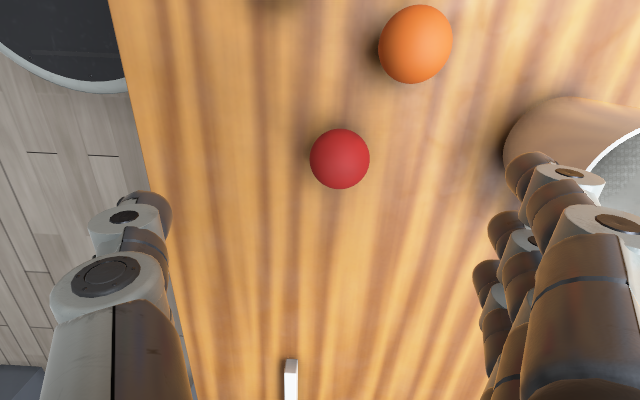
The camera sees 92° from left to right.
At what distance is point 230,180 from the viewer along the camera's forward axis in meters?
0.30

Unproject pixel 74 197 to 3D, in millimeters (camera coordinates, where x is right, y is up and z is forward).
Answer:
(-926, 9, 1177)

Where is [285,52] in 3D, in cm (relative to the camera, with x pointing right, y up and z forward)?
(-2.7, 11.7, 24.7)

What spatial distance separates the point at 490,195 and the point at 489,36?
13.7cm

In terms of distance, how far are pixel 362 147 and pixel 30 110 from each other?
129.7 cm

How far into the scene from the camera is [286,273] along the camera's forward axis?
34.6cm

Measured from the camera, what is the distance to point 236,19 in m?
0.24

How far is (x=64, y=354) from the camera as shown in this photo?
0.07 metres

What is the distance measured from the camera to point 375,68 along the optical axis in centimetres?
25.0

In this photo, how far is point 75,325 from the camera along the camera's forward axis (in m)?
0.08

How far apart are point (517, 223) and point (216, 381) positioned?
448mm

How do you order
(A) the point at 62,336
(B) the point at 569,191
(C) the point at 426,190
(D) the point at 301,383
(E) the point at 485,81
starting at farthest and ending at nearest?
(D) the point at 301,383 → (C) the point at 426,190 → (E) the point at 485,81 → (B) the point at 569,191 → (A) the point at 62,336

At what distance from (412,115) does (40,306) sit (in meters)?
1.89

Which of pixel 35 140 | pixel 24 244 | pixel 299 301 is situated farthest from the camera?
pixel 24 244

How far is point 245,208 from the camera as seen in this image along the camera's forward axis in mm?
311

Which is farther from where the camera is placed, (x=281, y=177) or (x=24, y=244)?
(x=24, y=244)

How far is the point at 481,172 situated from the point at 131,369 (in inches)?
11.59

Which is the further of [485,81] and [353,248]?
[353,248]

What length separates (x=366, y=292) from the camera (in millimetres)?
354

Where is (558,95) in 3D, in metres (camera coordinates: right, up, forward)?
(0.194, 0.085, 0.254)

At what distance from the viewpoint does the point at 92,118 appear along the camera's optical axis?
103.9 centimetres

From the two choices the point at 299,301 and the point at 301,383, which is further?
the point at 301,383

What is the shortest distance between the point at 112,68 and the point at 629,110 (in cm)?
88.7
